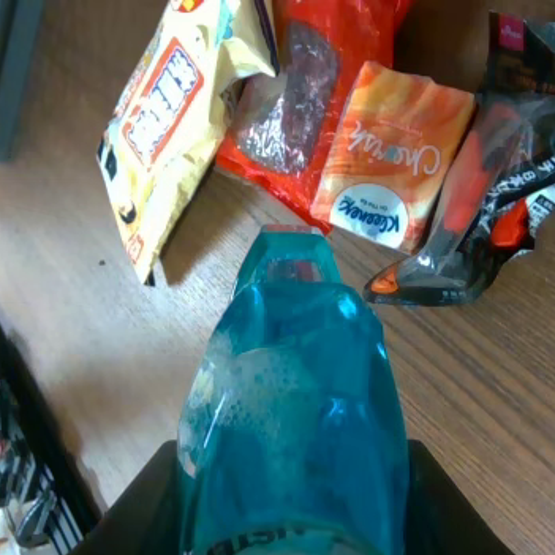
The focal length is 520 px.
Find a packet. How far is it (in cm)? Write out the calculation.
Location: (407, 116)
Endpoints: (361, 234), (421, 78)
Apparent span = √((421 − 361)² + (234 − 78)²) = 167 px
Actual span ≈ 7.3 cm
Depth = focal length × actual span / apparent span = 520 × 7.3 / 167 = 22.7 cm
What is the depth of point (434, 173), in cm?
22.7
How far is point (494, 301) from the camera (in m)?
0.23
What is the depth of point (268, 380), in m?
0.08
